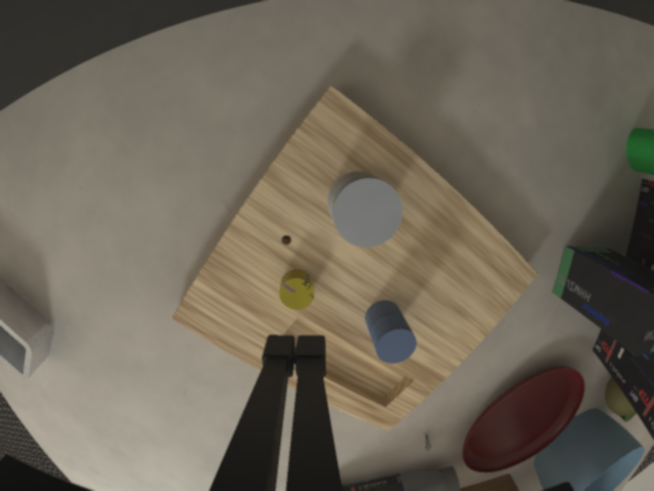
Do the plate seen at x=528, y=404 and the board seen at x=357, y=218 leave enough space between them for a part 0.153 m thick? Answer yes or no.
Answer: no
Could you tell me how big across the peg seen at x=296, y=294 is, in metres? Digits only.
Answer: 0.019
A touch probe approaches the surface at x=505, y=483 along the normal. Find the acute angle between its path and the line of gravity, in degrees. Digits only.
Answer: 90
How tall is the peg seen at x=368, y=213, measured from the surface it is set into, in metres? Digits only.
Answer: 0.031
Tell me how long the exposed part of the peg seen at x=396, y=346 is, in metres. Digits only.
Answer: 0.033
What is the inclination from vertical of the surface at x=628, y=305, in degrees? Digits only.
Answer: 0
